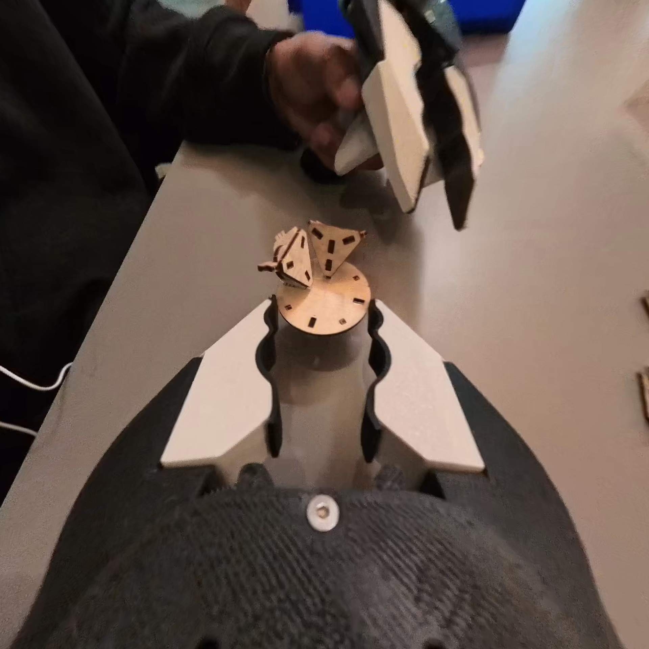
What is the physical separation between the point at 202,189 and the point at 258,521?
27.7 centimetres

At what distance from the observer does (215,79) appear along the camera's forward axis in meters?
0.24

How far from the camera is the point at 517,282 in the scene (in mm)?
188

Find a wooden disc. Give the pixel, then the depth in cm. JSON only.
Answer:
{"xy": [323, 305], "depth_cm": 14.7}

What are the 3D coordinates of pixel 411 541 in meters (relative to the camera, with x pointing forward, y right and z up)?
(0.046, 0.015, -0.037)

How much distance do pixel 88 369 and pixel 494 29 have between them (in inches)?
22.39

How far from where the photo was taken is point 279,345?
17.8 cm

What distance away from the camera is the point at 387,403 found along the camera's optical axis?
7.6 cm

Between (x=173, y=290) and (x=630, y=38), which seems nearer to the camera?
(x=173, y=290)

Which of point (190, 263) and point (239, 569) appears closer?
point (239, 569)

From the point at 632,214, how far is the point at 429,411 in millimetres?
268

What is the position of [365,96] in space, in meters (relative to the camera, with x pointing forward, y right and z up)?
(0.128, 0.019, 0.107)

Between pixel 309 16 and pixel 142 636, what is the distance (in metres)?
0.54

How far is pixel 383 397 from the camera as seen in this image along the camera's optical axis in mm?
78

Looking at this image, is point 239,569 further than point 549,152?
No

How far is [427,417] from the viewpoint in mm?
72

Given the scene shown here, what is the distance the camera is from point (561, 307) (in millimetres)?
178

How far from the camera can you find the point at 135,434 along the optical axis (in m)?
0.07
